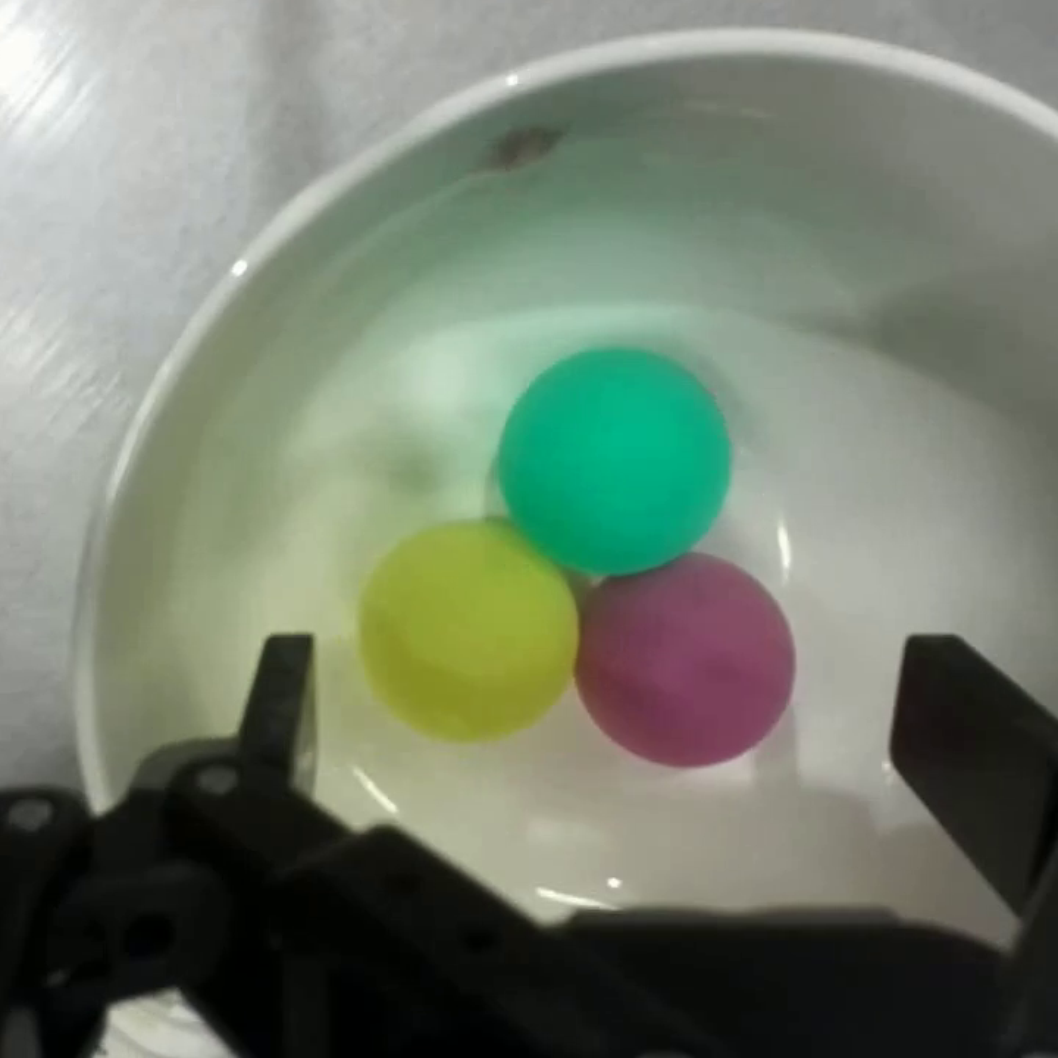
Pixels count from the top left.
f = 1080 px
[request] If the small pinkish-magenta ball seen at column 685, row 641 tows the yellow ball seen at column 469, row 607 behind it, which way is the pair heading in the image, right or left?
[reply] right
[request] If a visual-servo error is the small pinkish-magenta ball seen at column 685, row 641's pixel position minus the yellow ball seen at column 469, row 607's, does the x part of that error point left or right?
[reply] right
